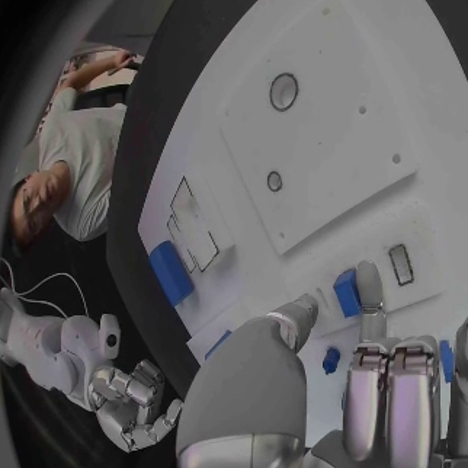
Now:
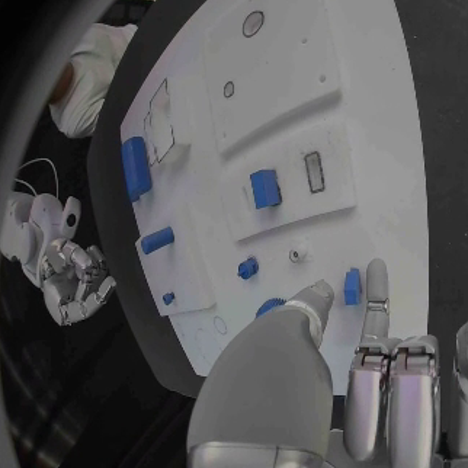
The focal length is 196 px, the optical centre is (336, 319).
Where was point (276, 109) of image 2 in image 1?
[344, 200]
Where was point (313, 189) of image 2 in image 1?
[401, 282]
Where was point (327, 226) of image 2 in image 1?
[416, 310]
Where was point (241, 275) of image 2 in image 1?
[327, 370]
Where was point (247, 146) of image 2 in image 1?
[311, 241]
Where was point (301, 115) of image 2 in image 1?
[372, 200]
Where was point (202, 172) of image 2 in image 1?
[258, 272]
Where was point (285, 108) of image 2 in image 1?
[355, 197]
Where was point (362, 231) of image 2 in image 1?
[452, 309]
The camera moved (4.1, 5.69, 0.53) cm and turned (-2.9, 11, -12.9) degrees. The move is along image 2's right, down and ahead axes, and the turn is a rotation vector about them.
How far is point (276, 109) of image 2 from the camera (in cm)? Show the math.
Match in image 1: (344, 200)
Lens distortion: too large to triangulate
Depth by eye: about 10.9 cm
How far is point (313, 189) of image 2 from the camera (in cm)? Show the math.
Match in image 1: (401, 282)
Lens distortion: too large to triangulate
Depth by eye: about 13.1 cm
